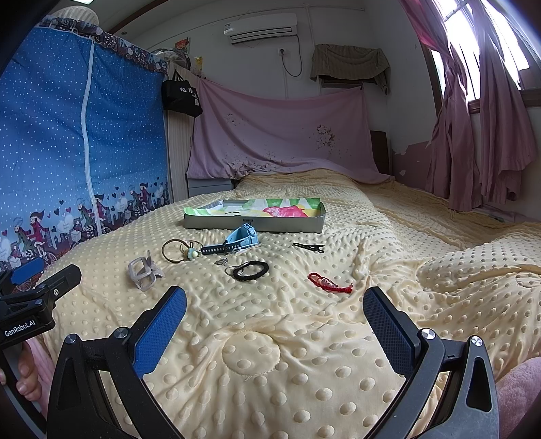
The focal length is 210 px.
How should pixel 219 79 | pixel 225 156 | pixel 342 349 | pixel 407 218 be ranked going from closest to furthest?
pixel 342 349
pixel 407 218
pixel 225 156
pixel 219 79

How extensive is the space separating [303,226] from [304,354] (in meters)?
0.320

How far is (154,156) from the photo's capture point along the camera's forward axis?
122.8 cm

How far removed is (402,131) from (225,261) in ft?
6.257

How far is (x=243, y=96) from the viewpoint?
1.882 metres

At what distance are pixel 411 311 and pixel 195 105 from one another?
5.938ft

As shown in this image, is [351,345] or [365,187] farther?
[365,187]

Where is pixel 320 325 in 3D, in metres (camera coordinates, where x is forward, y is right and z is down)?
(0.176, 0.047, 0.100)

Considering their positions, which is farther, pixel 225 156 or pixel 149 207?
pixel 225 156

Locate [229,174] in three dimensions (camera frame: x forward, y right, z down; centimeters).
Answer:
(167.5, -33.4, -36.9)

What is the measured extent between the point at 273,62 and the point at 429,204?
2009 mm

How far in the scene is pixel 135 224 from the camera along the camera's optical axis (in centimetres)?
54.0

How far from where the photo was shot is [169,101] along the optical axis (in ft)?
4.176

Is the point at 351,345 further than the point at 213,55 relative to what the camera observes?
No

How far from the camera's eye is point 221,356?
14.7cm

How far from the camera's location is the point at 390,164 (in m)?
1.802

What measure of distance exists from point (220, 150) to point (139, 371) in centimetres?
188.8

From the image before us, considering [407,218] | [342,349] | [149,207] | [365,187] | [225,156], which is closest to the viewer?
[342,349]

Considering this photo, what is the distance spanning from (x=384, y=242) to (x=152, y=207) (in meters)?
1.299

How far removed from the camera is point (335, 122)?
5.982 feet

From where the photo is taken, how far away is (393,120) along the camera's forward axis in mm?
1617

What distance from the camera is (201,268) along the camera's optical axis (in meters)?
0.309

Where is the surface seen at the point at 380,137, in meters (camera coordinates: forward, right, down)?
(1.766, 1.086, -0.822)
